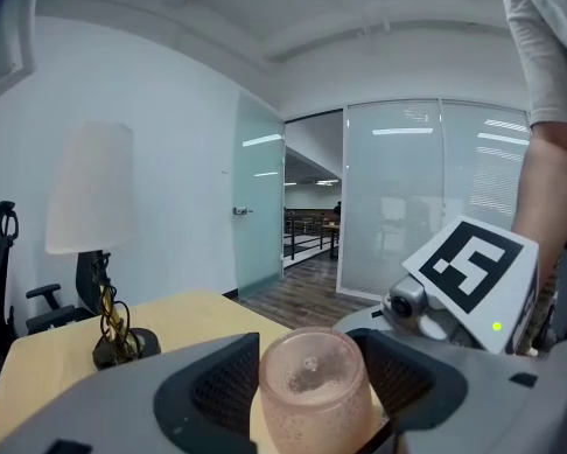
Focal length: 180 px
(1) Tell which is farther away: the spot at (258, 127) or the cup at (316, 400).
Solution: The spot at (258, 127).
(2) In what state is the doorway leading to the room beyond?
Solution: It is open.
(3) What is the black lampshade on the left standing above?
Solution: The lampshade is white, not black.
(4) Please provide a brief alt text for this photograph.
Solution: A gripper holds a pinkish translucent cup near a table with a lamp in an office.
